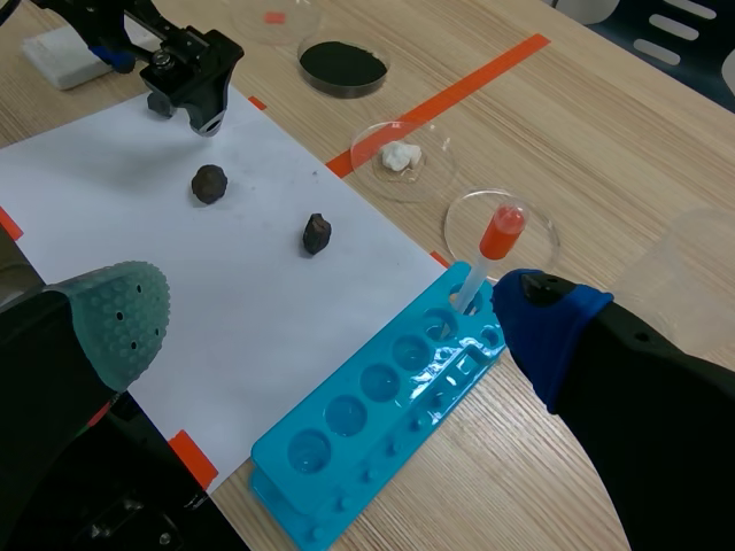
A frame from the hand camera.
Of the surface at (91, 62) and the blue rack seen at (389, 413), the one sitting further away is the surface at (91, 62).
Relative to the camera, the surface at (160, 26) sits at a depth of 28 centimetres.
The camera sees the surface at (548, 323) at a depth of 10 centimetres.
